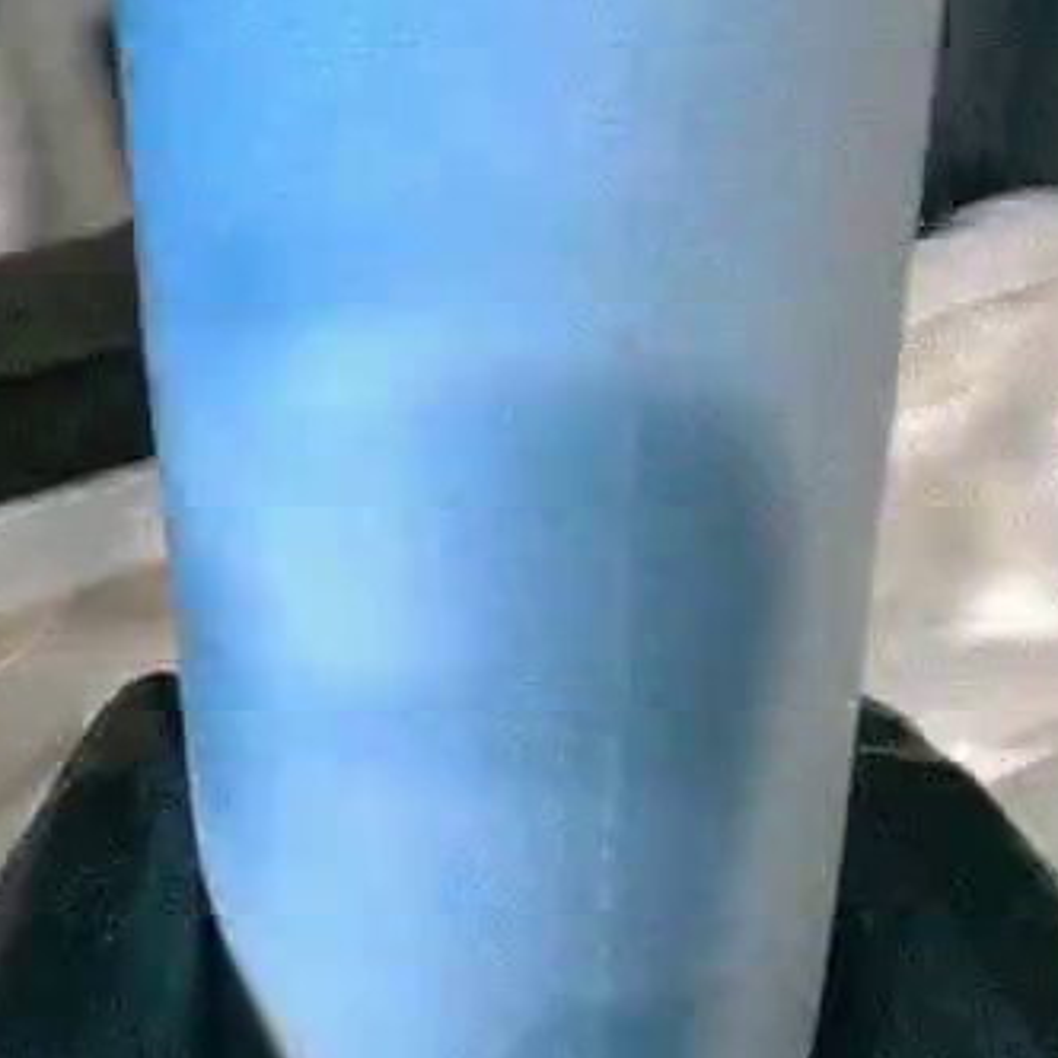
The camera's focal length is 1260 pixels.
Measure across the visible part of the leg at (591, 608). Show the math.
Physical size ~ 3.9 cm
Edges: (173, 608), (865, 608)
Size in pixels = 865 - 173 = 692 px
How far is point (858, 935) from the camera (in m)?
0.081
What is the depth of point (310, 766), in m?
0.069
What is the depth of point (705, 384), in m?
0.060
